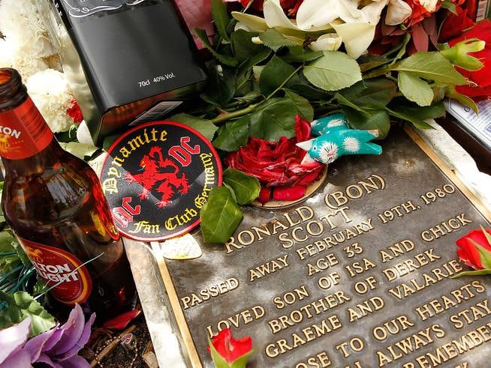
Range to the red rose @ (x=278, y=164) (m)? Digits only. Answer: 0.498
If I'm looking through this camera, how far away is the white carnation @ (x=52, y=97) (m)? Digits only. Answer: 0.531
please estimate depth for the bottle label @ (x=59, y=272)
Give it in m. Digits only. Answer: 0.461
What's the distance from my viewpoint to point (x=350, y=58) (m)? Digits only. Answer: 0.489
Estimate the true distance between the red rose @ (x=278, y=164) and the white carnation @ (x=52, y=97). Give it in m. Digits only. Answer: 0.168
